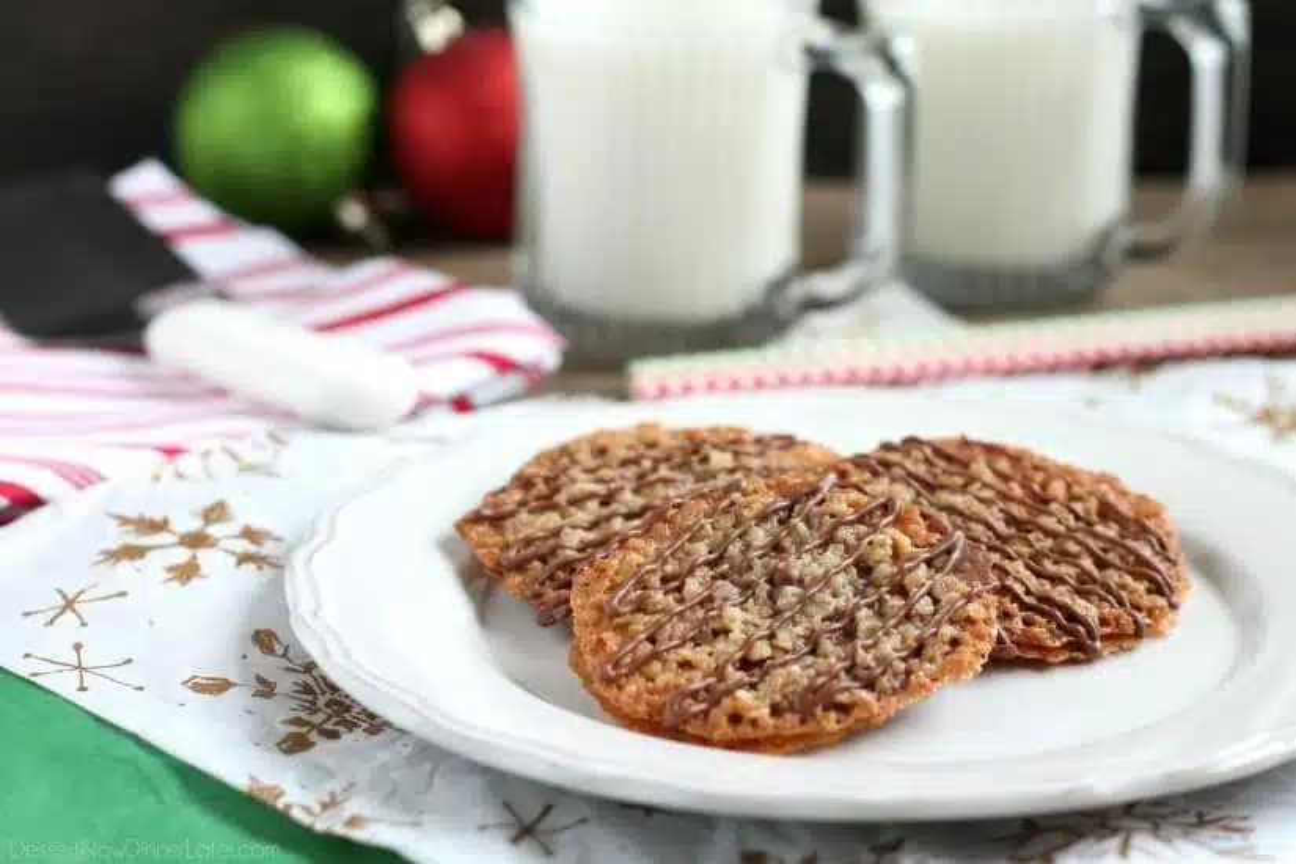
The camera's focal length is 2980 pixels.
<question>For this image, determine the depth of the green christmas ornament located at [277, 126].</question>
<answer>89 cm</answer>
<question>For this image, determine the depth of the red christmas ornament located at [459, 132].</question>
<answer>90 cm</answer>
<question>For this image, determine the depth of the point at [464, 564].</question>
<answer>63 cm</answer>
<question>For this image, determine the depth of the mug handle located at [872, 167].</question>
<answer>78 cm</answer>
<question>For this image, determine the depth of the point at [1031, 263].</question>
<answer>83 cm</answer>
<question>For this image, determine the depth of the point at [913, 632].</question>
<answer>57 cm</answer>
